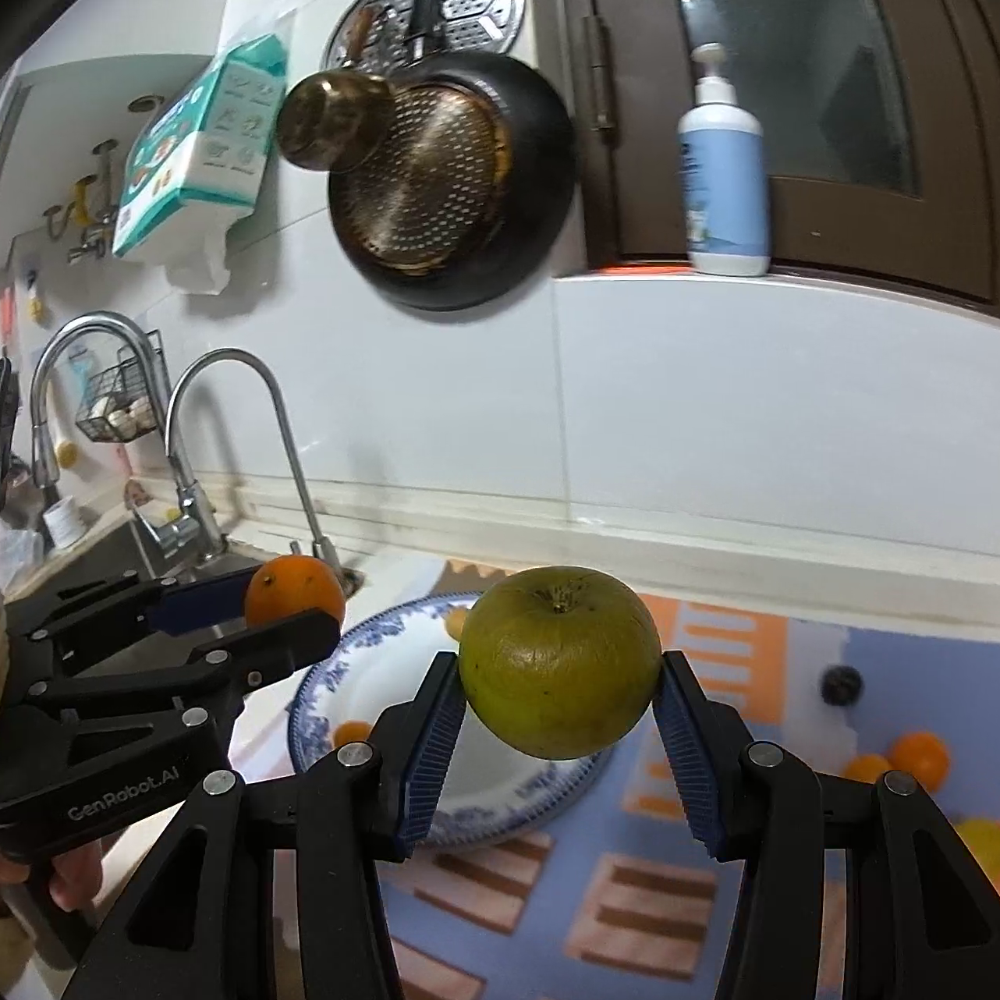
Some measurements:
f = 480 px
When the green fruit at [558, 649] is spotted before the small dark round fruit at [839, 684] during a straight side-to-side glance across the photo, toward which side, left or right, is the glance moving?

right

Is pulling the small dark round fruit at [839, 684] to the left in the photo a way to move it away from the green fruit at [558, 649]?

no

